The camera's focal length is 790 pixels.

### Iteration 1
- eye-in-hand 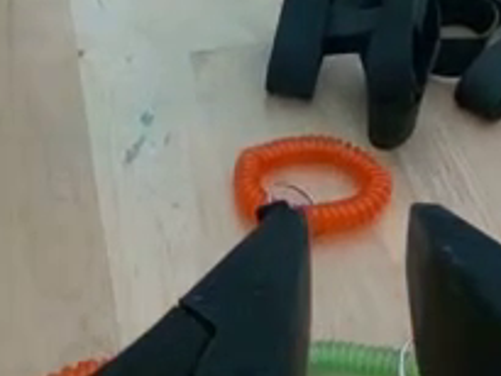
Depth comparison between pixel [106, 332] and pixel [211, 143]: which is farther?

pixel [211, 143]

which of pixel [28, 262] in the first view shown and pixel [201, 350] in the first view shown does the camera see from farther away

pixel [28, 262] in the first view shown

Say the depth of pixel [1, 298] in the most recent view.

about 9.9 inches


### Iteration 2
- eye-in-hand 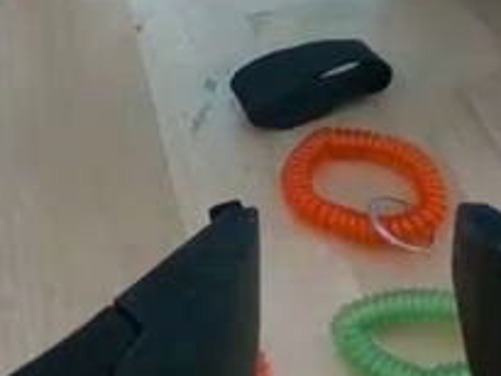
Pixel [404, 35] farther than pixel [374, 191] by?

about 2.0 inches

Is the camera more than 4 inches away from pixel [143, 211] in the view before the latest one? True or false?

true

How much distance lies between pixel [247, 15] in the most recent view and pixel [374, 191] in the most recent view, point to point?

about 4.3 inches


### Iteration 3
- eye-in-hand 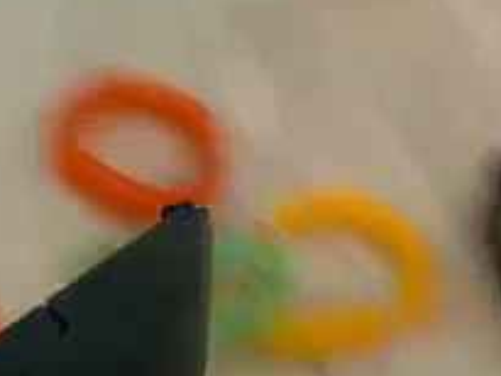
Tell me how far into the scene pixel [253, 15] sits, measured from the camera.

about 10.9 inches

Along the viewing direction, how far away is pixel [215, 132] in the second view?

about 11.5 inches

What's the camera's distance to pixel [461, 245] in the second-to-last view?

about 4.0 inches

